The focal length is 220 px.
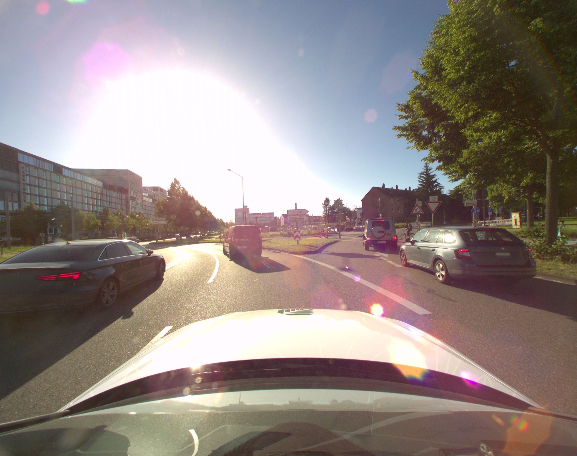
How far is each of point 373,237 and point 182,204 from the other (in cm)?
4819

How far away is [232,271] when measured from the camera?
7659 millimetres

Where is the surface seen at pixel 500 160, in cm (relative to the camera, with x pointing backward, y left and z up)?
(-1041, -1003, 313)

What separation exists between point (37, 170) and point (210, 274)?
104 meters

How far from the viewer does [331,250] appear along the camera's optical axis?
529 inches

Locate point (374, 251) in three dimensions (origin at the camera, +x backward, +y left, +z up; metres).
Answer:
(-12.26, -4.68, -1.40)

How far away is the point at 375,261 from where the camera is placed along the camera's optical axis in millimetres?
8929

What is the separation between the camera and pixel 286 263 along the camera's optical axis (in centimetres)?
921

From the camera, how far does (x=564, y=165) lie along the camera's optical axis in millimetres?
8589

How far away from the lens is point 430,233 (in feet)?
21.3

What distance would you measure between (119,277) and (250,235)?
6633mm

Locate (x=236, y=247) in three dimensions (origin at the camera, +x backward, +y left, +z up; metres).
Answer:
(-10.86, 2.82, -1.05)

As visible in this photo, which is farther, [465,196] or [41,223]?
[465,196]

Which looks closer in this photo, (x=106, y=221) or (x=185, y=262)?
(x=185, y=262)

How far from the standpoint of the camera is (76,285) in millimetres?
3668

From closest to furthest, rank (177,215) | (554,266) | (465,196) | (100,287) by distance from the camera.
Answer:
(100,287)
(554,266)
(177,215)
(465,196)

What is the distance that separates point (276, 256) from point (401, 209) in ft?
222

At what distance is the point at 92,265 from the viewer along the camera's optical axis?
4.03 metres

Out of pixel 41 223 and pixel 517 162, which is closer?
pixel 517 162

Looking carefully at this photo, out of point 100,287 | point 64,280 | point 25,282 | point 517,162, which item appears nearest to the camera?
point 25,282

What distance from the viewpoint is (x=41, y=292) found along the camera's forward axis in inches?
128

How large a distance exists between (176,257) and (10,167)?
9078 centimetres

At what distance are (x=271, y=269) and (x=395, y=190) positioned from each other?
75.9 metres
